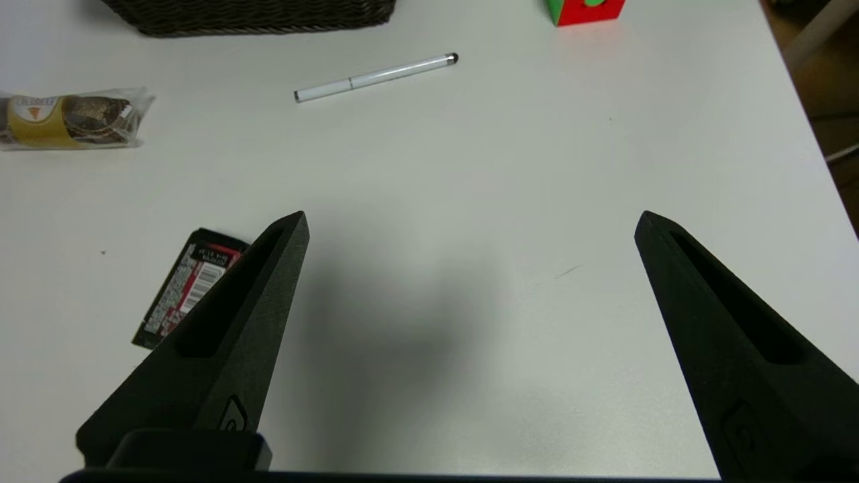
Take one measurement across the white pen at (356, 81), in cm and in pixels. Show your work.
Actual size ≈ 13.8 cm
Opposite edges: (294, 97), (458, 57)
Size in the image = √((458 - 294)² + (97 - 57)²) = 169 px
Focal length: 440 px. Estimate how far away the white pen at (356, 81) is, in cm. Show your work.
Depth = focal length · actual size / size in the image = 440 · 13.8 / 169 = 35.9 cm
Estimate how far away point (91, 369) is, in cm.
28.6
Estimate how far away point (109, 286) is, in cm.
30.5
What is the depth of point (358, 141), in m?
0.343
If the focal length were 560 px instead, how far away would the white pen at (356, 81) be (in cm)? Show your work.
Depth = focal length · actual size / size in the image = 560 · 13.8 / 169 = 45.7 cm
